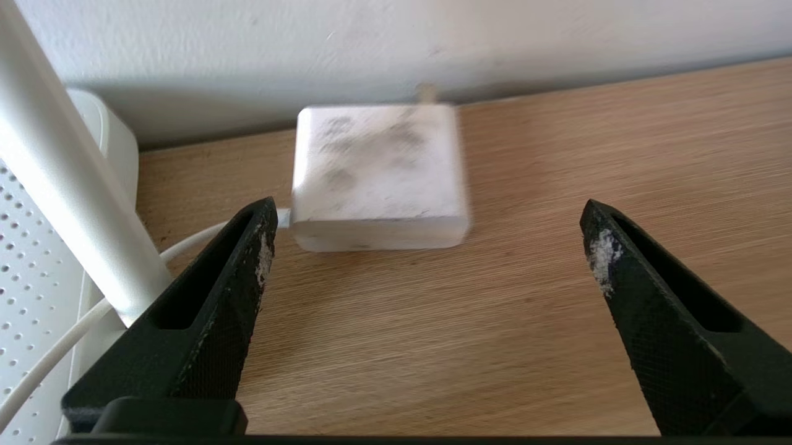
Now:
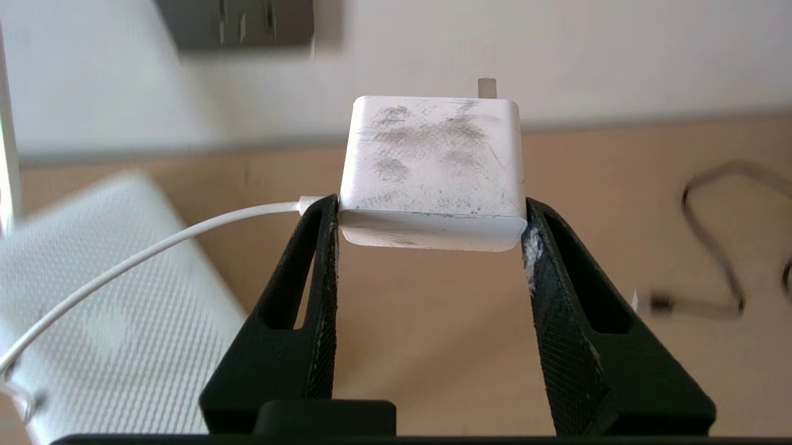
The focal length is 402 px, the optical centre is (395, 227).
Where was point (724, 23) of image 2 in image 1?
out of view
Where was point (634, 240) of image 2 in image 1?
out of view
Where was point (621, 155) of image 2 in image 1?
out of view
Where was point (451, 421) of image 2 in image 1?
out of view
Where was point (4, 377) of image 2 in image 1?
out of view
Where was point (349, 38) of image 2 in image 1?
out of view
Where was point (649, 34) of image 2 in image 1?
out of view
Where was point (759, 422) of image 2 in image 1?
out of view
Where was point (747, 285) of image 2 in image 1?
out of view
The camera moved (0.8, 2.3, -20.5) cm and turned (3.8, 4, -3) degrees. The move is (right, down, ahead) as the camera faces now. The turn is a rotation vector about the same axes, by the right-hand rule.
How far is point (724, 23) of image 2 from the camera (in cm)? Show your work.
Match in image 1: out of view, so can't triangulate
Estimated depth ≈ 38.7 cm
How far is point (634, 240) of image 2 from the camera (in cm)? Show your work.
Match in image 1: out of view, so can't triangulate
Estimated depth ≈ 40.1 cm
